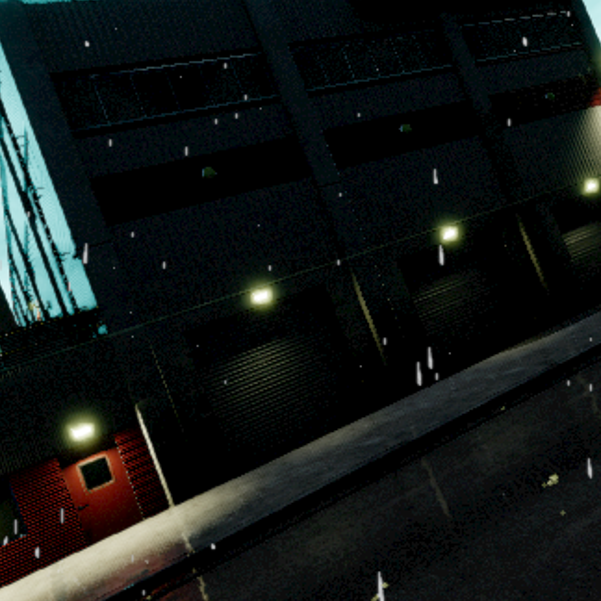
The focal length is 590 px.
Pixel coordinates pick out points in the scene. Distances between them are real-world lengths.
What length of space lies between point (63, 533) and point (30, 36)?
44.9 feet

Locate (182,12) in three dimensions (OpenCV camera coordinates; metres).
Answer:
(-3.87, -9.29, 19.35)

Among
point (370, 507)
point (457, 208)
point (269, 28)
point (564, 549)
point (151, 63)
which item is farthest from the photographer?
point (457, 208)

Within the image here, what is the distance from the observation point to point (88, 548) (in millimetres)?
14374

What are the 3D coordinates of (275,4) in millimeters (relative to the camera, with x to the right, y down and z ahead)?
(-946, -10257, 20997)

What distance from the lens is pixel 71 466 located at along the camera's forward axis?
590 inches

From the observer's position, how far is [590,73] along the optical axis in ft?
90.3

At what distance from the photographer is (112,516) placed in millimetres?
15108

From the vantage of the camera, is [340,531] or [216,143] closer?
[340,531]

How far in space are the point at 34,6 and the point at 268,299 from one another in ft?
35.9

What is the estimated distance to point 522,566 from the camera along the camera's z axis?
21.2 feet

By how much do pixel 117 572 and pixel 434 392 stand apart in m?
10.6

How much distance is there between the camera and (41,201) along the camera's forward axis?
20126 millimetres

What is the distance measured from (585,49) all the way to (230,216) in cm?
1953

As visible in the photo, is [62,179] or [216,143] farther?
[216,143]

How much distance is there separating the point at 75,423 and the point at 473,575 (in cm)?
1158

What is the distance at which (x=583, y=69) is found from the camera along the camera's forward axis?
2737 cm

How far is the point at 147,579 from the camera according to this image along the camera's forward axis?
10008mm

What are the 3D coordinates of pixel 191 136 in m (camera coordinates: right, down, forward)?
(-3.43, -5.07, 18.47)

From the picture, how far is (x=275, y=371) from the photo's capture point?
18.2 m

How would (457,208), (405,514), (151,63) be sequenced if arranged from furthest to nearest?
(457,208) > (151,63) > (405,514)

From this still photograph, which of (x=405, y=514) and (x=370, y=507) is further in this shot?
(x=370, y=507)

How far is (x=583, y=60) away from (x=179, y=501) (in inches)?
1005
